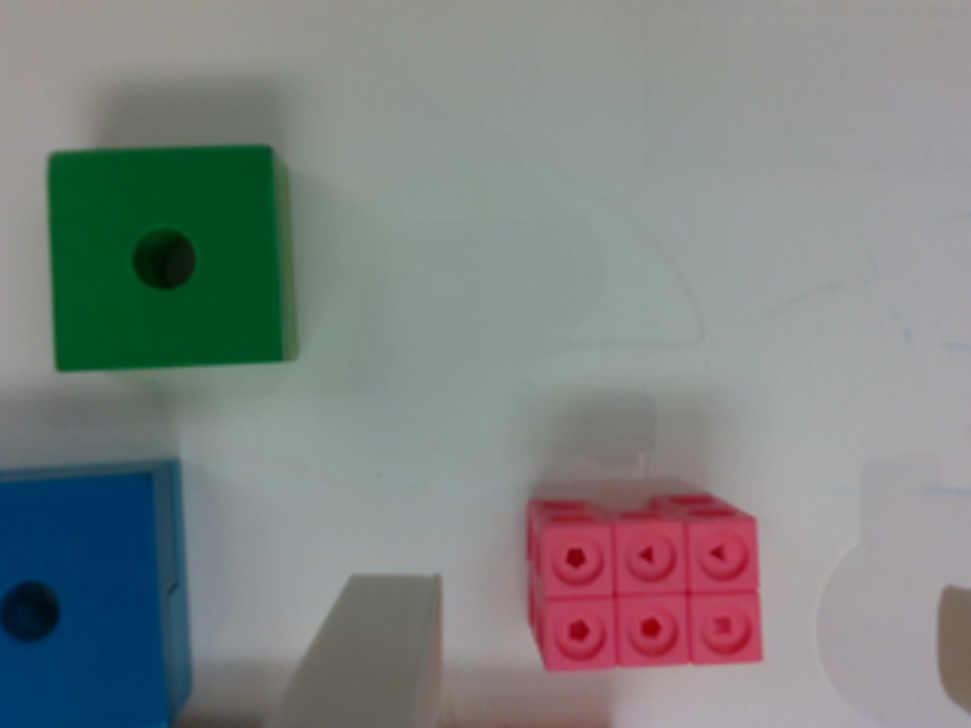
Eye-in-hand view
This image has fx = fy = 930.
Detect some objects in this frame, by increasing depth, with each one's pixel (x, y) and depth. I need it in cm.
- pink plastic cube block: [650, 544]; 25.4 cm
- pink plastic cube block: [720, 541]; 25.4 cm
- blue block with hole: [92, 559]; 25.5 cm
- pink plastic cube block: [650, 629]; 25.6 cm
- pink plastic cube block: [571, 635]; 25.6 cm
- pink plastic cube block: [571, 553]; 25.7 cm
- pink plastic cube block: [726, 629]; 25.7 cm
- green block with hole: [162, 256]; 26.8 cm
- pink plastic cube block: [538, 511]; 27.2 cm
- pink plastic cube block: [702, 498]; 28.4 cm

